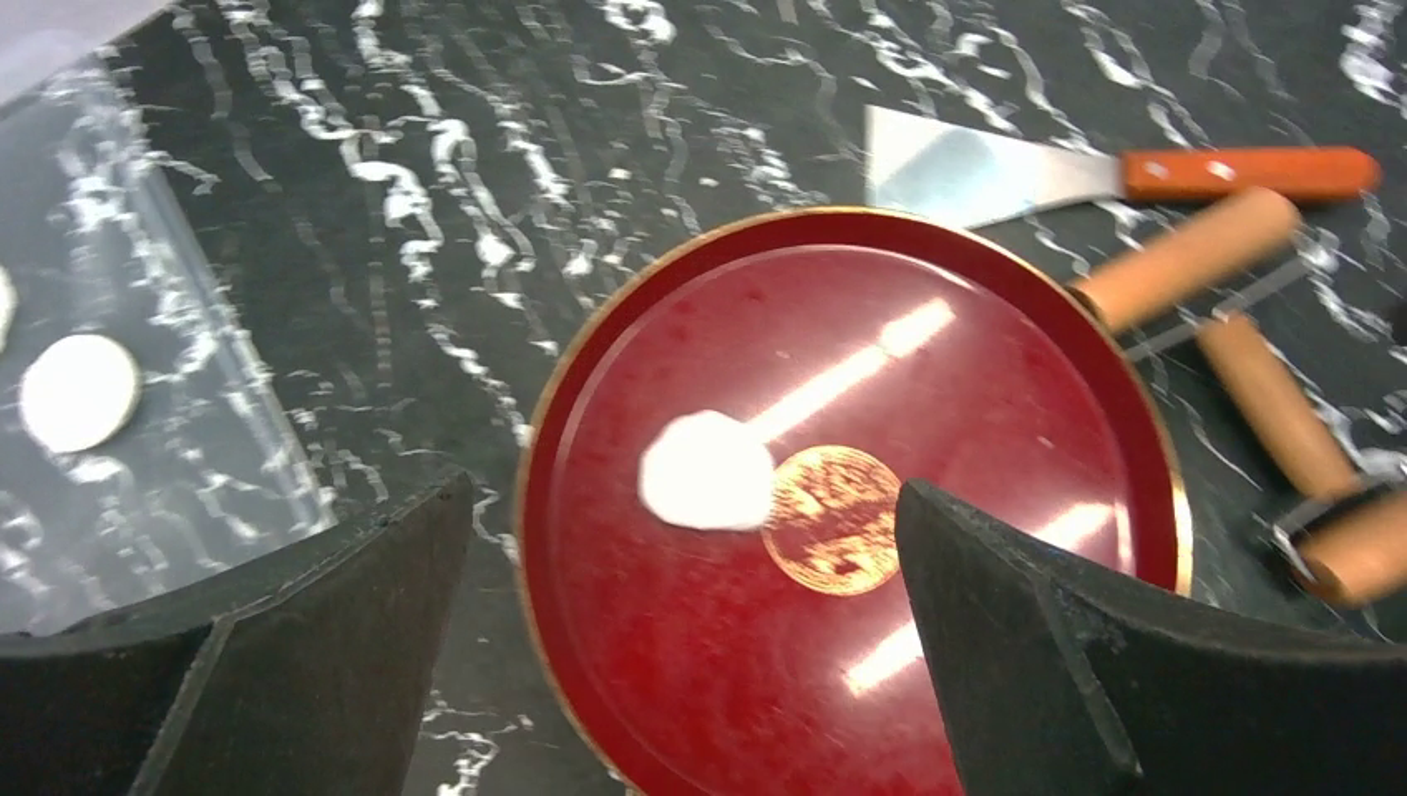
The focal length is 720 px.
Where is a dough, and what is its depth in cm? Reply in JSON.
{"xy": [705, 463], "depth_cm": 34.7}
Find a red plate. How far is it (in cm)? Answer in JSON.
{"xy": [842, 324], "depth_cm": 36.4}
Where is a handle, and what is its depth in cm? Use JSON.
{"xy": [1238, 231], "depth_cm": 33.2}
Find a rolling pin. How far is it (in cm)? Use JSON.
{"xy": [1351, 551], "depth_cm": 30.8}
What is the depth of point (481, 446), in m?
0.37
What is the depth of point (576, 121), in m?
0.40
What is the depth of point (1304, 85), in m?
0.37
